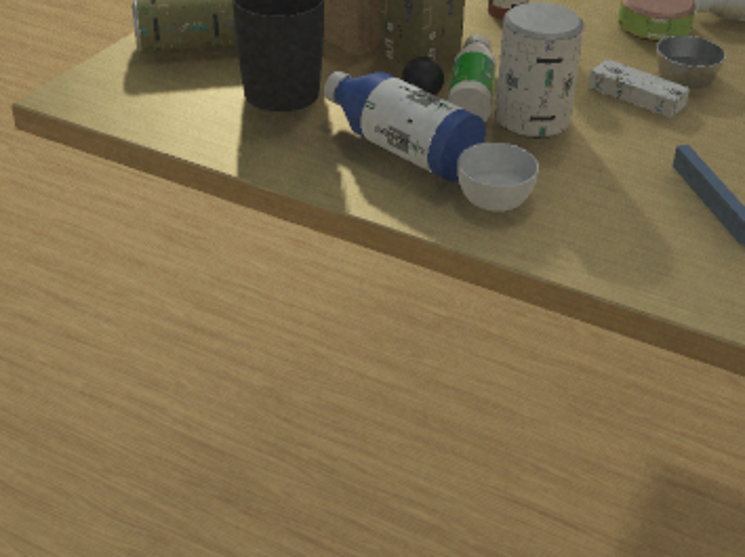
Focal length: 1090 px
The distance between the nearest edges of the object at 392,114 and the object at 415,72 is 4 cm.
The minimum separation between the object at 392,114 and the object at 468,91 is 3 cm.
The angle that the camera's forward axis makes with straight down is 51 degrees.
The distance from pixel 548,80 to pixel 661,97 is 14 cm.
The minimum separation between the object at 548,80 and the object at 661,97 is 6 cm.
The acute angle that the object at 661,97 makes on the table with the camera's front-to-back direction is 52 degrees.
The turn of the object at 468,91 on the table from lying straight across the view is 82 degrees.
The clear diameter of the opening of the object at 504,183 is 7 cm.
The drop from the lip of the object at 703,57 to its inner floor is 2 cm.
